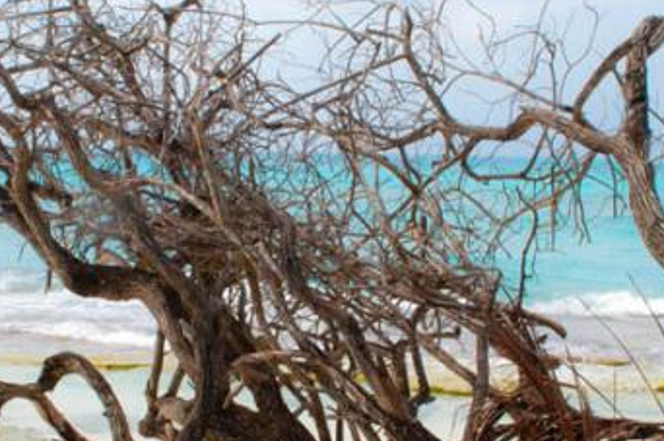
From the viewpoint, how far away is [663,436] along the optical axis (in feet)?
12.7

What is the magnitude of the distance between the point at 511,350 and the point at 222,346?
134 cm

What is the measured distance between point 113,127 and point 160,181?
0.60 metres

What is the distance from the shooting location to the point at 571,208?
4.39 m

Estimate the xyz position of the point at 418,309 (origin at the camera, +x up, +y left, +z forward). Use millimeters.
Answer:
(-318, -306, 4287)

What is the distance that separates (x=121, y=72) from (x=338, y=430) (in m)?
1.66

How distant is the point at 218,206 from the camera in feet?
12.6

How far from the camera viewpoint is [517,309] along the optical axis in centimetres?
403

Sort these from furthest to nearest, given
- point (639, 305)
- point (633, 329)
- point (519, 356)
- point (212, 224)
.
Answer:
point (639, 305)
point (633, 329)
point (212, 224)
point (519, 356)

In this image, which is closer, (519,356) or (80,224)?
(519,356)

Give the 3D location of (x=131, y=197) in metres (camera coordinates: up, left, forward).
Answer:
(0.08, 0.69, 4.14)

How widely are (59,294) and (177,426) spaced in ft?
45.6

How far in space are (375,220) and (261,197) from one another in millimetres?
486

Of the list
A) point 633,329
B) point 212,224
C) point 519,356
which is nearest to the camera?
point 519,356

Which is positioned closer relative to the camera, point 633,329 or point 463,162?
point 463,162

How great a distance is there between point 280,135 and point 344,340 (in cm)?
97

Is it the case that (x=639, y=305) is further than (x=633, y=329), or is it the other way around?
(x=639, y=305)

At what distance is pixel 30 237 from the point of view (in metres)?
4.52

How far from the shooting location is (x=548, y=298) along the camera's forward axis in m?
19.7

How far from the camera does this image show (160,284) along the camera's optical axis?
4.71 meters

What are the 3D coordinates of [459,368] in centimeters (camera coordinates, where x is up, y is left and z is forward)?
(-52, -44, 423)

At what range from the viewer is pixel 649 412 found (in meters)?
10.5

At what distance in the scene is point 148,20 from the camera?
179 inches
